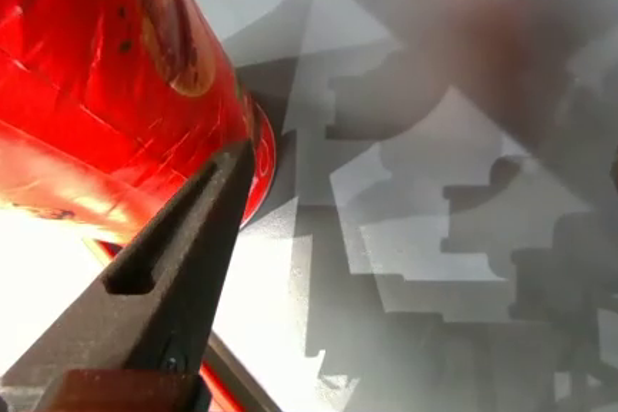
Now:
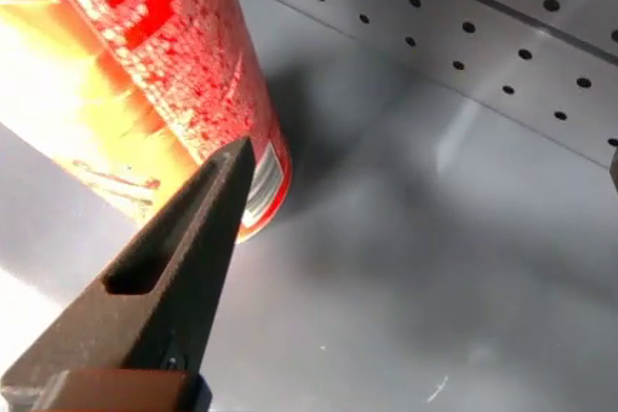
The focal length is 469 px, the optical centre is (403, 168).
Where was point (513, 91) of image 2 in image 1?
out of view
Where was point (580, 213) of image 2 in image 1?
out of view
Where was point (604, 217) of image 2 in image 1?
out of view
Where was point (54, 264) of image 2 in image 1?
out of view
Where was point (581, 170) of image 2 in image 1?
out of view
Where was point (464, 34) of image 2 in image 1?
out of view
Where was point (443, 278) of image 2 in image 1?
out of view
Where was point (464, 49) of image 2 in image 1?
out of view
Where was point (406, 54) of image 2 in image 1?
out of view
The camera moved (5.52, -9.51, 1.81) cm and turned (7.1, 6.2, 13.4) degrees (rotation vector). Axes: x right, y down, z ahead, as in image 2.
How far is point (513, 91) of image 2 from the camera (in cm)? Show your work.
In image 1: out of view, so can't triangulate
Depth: about 21.6 cm
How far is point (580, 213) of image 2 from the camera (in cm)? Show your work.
In image 1: out of view, so can't triangulate
Depth: about 22.4 cm
